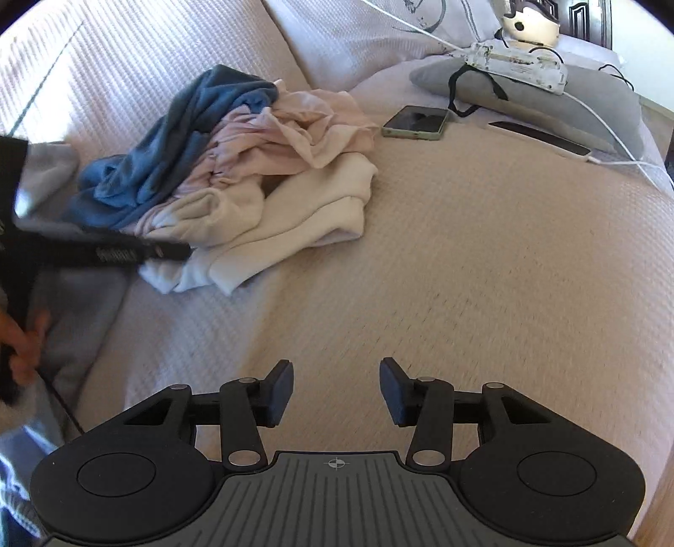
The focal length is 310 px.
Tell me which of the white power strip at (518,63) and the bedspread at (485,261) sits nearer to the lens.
bedspread

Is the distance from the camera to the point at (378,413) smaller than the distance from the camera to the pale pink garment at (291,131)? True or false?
True.

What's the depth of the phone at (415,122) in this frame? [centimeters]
37.4

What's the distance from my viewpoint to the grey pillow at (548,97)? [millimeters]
303

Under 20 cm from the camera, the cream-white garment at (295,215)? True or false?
False.

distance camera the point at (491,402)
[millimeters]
76

